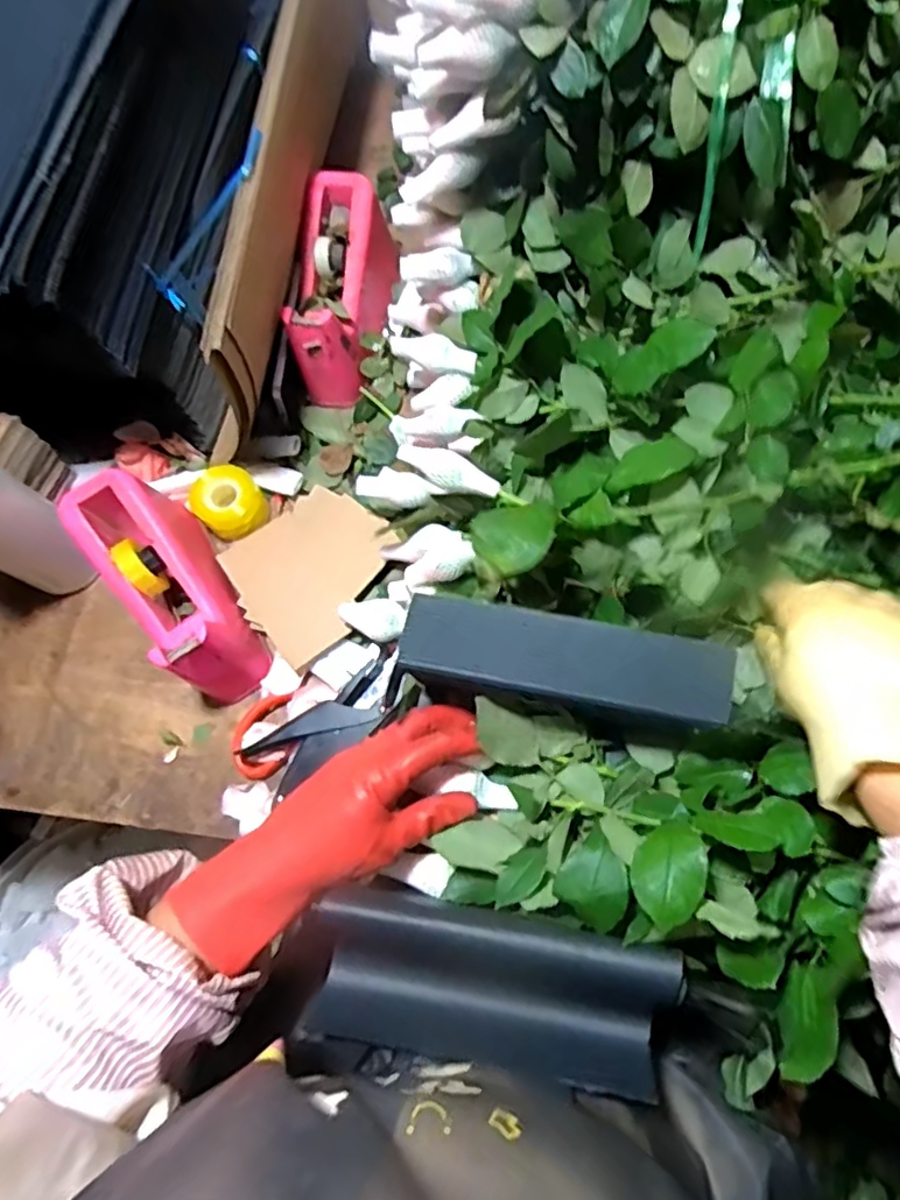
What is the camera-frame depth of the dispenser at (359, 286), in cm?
67.6
